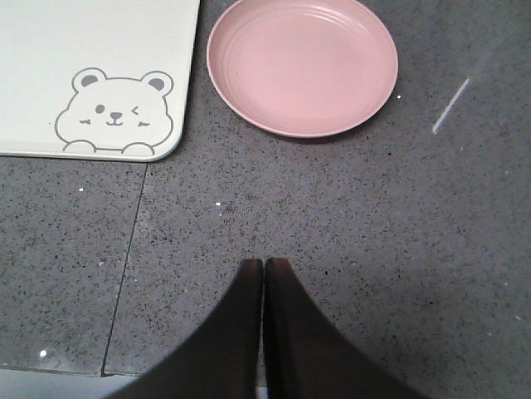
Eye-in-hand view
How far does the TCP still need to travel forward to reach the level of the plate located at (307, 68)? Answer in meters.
0.361 m.
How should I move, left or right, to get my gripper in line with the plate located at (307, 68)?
Right.
